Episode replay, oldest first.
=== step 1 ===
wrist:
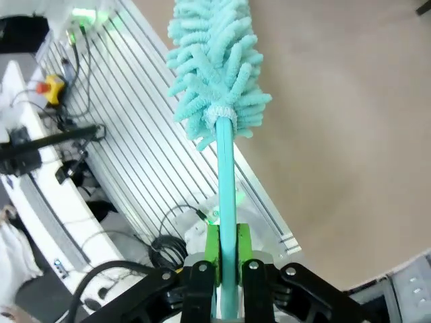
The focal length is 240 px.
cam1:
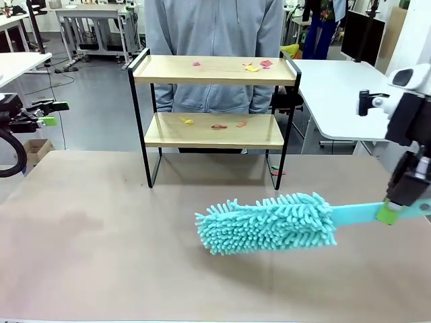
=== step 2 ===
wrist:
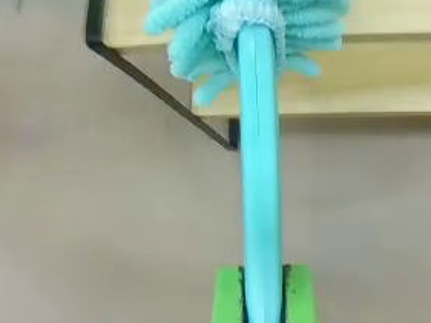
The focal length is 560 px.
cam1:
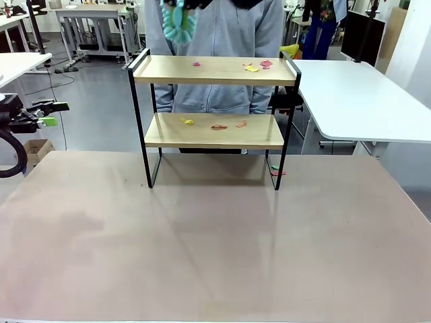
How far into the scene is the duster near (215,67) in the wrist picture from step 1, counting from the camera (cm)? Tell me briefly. Close to 13.9 centimetres.
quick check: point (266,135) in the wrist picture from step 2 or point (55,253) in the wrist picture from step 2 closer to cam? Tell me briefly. Point (266,135) in the wrist picture from step 2 is closer.
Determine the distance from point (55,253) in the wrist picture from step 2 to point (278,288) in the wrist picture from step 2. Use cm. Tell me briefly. approx 61.9 centimetres
